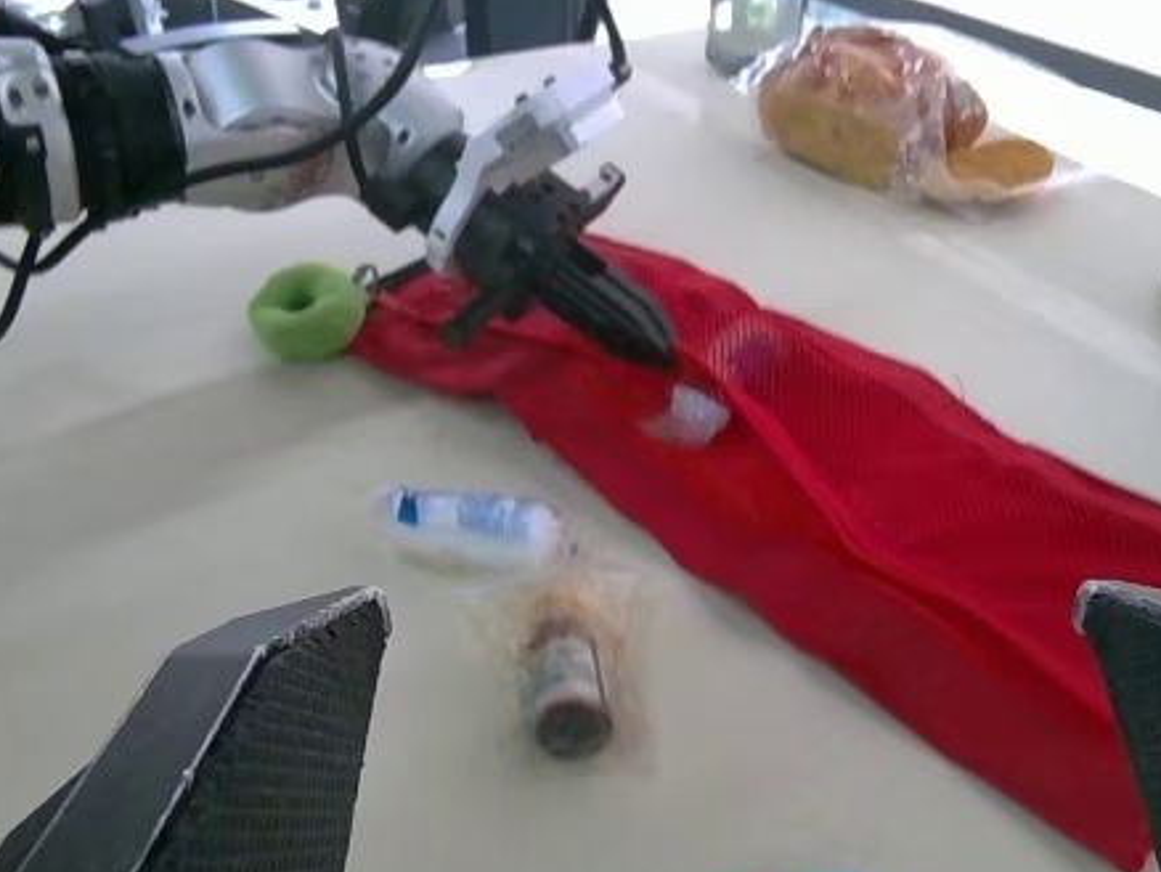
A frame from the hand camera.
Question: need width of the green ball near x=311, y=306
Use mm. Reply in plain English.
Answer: A grasp on the green ball near x=311, y=306 requires a jaw opening of about 56 mm.

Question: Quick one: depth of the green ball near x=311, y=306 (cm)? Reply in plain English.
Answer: In this image, the depth of the green ball near x=311, y=306 is roughly 53.8 cm.

